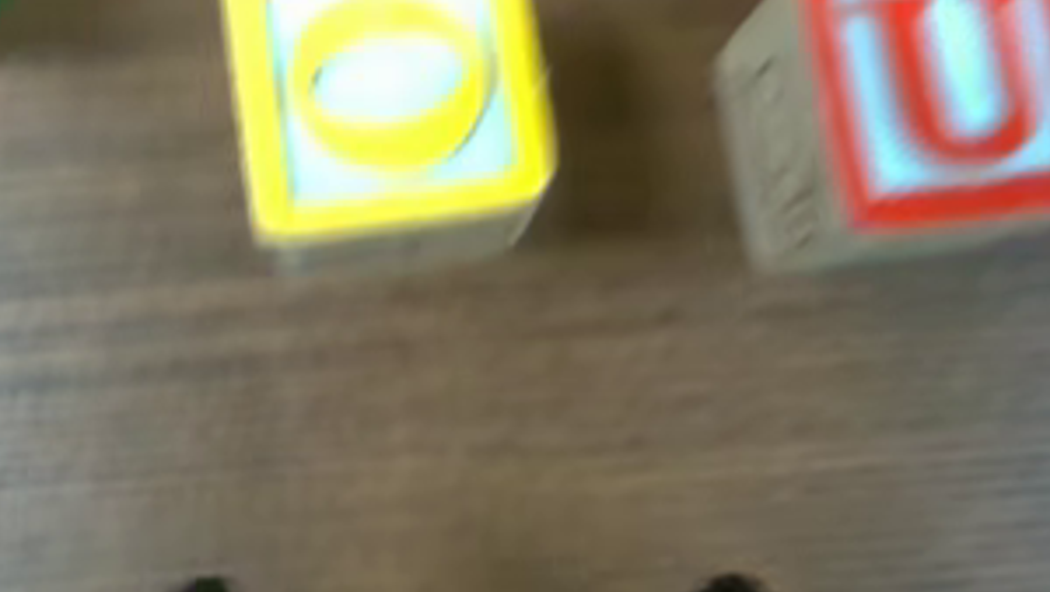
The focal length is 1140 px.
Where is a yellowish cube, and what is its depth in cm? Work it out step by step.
Pixel: (393, 113)
Edge pixels: (240, 115), (542, 77)
Size in pixels = sqrt((542 - 240)^2 + (115 - 77)^2) = 304 px
Real size ≈ 3.0 cm
Depth = focal length * real size / size in pixels = 1140 * 3.0 / 304 = 11.2 cm
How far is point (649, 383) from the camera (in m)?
0.140
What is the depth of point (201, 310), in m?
0.138
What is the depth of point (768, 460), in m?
0.139
